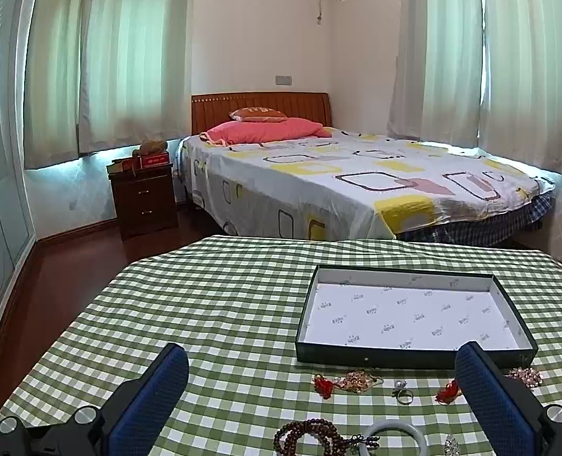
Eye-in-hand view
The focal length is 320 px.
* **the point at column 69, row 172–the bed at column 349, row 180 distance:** 7.2 feet
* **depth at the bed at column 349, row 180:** 3.3 feet
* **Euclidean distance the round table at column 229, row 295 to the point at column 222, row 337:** 0.4 feet
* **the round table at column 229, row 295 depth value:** 1.8 feet
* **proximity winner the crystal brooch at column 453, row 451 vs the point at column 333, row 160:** The crystal brooch at column 453, row 451
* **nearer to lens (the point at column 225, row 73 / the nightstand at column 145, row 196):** The nightstand at column 145, row 196
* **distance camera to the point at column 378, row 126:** 8.5 feet
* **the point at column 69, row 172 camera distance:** 6.9 feet
